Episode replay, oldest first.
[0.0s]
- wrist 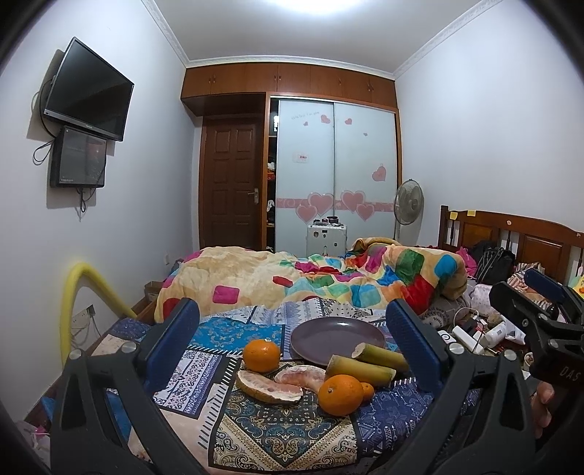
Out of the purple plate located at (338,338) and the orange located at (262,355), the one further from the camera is the purple plate.
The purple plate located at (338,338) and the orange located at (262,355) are 18 cm apart.
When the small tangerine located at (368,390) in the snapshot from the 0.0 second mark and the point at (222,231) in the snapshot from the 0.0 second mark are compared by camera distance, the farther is the point at (222,231) in the snapshot from the 0.0 second mark.
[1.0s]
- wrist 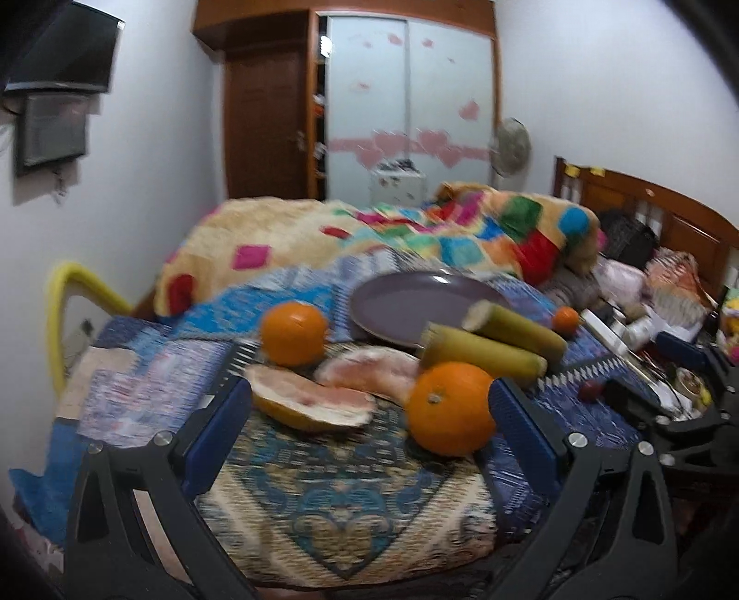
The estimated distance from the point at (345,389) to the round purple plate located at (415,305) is 16 cm.
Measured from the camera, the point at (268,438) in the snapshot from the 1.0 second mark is 18 cm away.
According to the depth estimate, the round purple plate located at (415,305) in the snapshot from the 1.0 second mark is 34 cm from the camera.
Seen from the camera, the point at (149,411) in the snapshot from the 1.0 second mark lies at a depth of 18 cm.
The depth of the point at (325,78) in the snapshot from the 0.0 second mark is 208 cm.
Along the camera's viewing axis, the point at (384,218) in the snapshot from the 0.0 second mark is 236 cm out.
